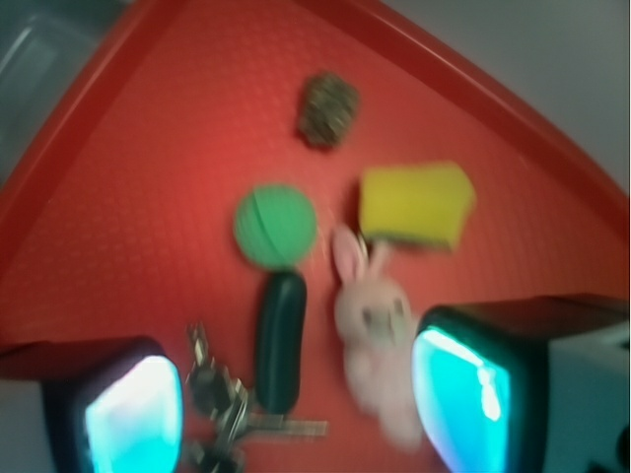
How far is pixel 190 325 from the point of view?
0.17 m

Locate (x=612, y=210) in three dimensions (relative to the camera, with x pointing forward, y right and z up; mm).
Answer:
(197, 209, 21)

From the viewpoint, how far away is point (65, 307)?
17.0 centimetres

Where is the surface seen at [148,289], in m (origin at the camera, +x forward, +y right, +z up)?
(0.174, -0.082, -0.026)

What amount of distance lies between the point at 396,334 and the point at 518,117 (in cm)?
15.1

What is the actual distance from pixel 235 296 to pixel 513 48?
0.776ft

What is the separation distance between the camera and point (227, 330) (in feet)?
0.58

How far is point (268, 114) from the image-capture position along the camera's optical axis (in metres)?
0.18

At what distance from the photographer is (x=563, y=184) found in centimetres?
19.7

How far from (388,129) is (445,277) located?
92mm

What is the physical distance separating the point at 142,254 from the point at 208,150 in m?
0.07

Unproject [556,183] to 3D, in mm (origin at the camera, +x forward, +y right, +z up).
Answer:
(196, 164, 37)

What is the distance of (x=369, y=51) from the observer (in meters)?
0.19

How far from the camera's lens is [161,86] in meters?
0.18

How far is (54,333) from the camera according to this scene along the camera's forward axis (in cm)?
16.8

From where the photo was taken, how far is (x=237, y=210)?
7.05 inches

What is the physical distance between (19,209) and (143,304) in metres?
0.08

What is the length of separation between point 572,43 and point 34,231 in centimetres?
36.2
